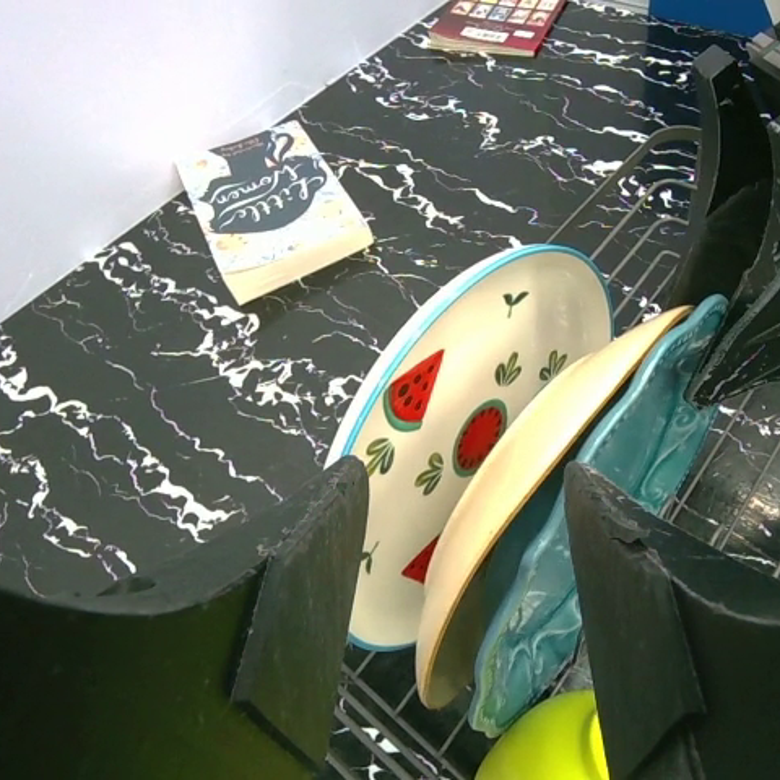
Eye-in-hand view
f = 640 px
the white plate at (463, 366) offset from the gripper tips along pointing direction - 0.10 metres
